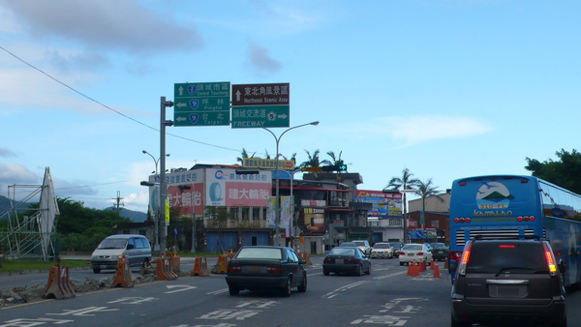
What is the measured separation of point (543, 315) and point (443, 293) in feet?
34.2

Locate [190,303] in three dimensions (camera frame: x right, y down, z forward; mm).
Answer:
(-2453, 3425, 16422)

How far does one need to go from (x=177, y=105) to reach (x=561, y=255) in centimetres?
1646

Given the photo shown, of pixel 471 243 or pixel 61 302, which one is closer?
pixel 471 243

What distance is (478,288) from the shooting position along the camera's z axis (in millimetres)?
10695

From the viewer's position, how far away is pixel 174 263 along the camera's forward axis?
27125 millimetres

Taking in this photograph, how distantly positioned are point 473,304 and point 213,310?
635 centimetres

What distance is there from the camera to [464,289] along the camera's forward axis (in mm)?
10766

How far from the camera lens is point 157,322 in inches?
499

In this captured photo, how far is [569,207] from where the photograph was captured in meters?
21.9

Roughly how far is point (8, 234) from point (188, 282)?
25.3 metres

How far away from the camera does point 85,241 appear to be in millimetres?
72062

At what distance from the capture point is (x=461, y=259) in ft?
36.7

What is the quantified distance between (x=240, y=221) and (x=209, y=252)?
18.8ft

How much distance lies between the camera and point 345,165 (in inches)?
1437

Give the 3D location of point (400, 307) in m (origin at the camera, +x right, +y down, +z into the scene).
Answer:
(2.62, 3.43, 16.00)

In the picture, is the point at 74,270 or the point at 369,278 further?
the point at 74,270

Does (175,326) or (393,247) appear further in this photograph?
(393,247)

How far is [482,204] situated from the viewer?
17.5 meters

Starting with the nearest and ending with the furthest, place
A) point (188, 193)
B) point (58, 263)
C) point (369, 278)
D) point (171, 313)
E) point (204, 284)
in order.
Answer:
point (171, 313), point (58, 263), point (204, 284), point (369, 278), point (188, 193)

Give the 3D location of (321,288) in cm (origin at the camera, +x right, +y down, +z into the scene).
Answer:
(102, 419, 2244)

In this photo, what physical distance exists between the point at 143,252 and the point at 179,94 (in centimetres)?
838

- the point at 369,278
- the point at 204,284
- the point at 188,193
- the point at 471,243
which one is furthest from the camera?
the point at 188,193
